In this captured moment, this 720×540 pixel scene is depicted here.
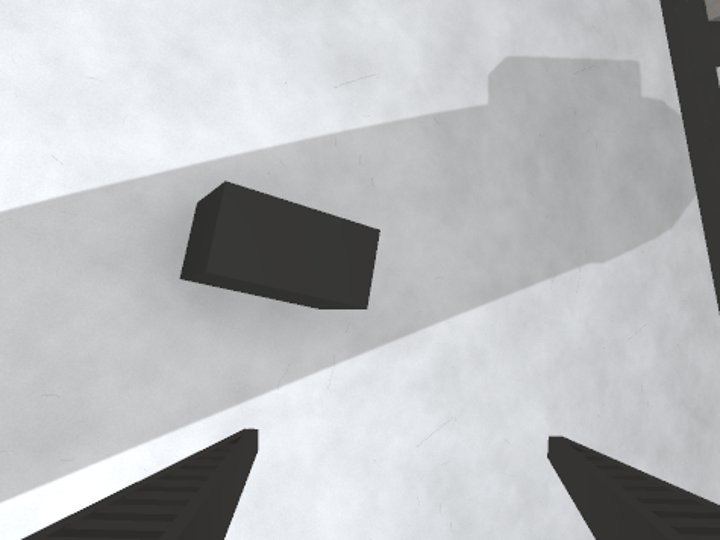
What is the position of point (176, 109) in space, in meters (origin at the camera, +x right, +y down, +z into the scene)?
(-0.097, -0.085, 0.282)

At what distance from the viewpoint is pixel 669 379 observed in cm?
48.8

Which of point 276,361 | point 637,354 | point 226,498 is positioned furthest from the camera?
point 637,354

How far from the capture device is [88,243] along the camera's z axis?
25.6 cm

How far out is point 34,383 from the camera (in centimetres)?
24.1

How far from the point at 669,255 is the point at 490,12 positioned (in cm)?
28.6

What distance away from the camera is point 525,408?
0.39 meters

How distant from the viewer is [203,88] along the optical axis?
0.29 m

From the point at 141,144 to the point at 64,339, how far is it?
103 millimetres

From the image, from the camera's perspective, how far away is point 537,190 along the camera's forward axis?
41.6 cm

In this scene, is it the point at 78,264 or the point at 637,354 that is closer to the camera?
the point at 78,264

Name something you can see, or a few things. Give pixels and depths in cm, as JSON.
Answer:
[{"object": "block", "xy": [279, 251], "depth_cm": 24.5}]

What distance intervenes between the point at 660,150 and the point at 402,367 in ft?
1.17

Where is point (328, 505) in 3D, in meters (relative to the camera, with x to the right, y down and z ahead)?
(-0.019, 0.138, 0.309)

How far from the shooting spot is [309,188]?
0.32m

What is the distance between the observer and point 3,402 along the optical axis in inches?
9.27

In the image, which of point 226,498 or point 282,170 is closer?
point 226,498

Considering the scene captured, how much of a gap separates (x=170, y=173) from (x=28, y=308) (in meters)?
0.09
